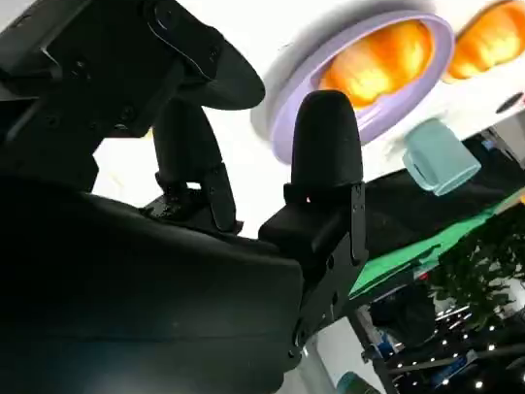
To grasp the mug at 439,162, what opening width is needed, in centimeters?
Approx. 11.3 cm.
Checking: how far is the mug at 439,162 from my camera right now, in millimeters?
Approx. 534 mm.
